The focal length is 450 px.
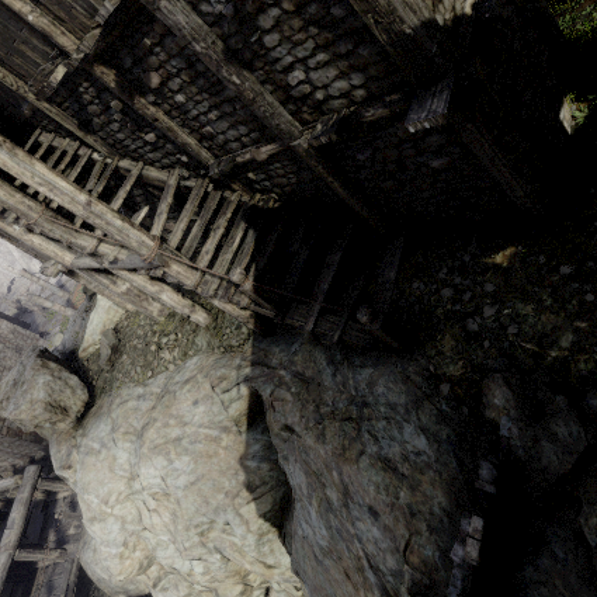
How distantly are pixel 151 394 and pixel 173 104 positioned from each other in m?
7.79

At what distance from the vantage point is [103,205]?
7147mm

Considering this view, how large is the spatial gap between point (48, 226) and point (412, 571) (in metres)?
8.40

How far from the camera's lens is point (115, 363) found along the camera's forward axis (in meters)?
14.0

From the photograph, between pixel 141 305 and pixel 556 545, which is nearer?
pixel 556 545

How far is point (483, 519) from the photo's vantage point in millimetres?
5091

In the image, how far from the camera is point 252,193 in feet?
29.4

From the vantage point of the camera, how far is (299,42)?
5.08 meters

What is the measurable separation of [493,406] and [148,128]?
7.39 metres

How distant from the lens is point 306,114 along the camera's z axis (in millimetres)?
6179

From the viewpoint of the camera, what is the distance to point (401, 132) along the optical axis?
19.1ft

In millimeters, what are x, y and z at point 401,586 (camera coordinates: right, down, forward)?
(1246, 3517, 6149)

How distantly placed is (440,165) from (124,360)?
438 inches

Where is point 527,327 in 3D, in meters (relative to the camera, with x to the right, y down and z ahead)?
(3.08, 0.35, 6.36)

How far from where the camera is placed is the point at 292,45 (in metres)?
5.15

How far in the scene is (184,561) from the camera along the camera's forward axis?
11.8 metres

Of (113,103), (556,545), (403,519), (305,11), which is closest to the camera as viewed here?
(305,11)

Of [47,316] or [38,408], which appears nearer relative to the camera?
[38,408]

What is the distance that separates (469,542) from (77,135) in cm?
973

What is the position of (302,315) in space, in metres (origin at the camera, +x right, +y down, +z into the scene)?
(0.05, 0.25, 8.05)

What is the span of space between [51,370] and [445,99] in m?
13.9

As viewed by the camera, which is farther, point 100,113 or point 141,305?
point 141,305

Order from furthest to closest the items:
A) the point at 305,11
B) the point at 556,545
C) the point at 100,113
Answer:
1. the point at 100,113
2. the point at 556,545
3. the point at 305,11
